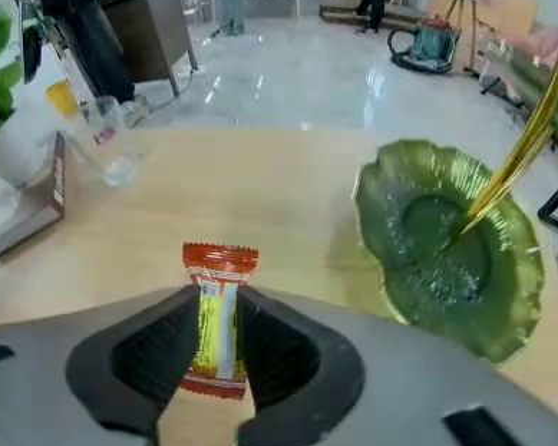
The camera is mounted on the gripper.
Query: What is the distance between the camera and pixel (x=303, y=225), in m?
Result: 0.233m
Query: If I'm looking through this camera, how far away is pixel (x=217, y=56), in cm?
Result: 158.8cm
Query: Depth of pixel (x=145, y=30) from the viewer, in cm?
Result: 77.9cm
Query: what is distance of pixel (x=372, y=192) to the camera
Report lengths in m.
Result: 0.213m
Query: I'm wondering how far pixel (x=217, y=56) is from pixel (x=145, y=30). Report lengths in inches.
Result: 37.1in
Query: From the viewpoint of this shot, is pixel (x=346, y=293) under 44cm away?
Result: Yes
